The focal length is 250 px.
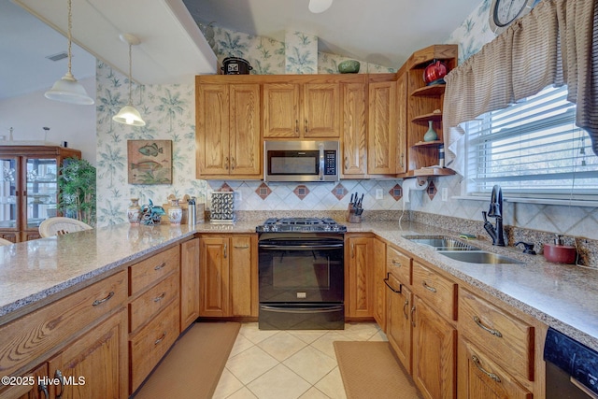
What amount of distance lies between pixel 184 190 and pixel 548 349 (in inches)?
118

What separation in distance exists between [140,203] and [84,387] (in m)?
2.26

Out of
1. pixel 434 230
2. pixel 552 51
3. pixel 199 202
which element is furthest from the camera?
pixel 199 202

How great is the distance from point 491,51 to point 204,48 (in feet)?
7.17

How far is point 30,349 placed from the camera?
2.58 ft

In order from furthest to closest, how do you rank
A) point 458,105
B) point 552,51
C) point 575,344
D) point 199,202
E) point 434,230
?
point 199,202
point 434,230
point 458,105
point 552,51
point 575,344

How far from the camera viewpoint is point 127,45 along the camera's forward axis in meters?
2.10

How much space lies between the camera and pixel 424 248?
1491mm

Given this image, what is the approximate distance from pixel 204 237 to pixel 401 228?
70.4 inches

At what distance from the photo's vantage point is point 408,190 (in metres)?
2.58

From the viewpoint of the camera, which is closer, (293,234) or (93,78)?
(293,234)

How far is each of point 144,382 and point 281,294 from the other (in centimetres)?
108

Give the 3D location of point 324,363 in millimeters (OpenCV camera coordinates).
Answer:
(182, 1168, 1780)

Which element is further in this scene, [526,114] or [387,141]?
[387,141]

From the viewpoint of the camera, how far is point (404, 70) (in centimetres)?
230

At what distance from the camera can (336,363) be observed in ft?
5.87

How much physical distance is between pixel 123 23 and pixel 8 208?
13.2 ft

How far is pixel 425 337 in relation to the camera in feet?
4.43

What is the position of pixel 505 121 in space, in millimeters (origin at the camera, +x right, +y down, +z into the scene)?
(1325, -497, 1605)

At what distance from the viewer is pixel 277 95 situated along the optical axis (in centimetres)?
250

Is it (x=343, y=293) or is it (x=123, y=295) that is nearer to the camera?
(x=123, y=295)

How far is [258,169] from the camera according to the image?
252cm

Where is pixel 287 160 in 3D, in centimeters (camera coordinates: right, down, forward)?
(-12, -39, 249)
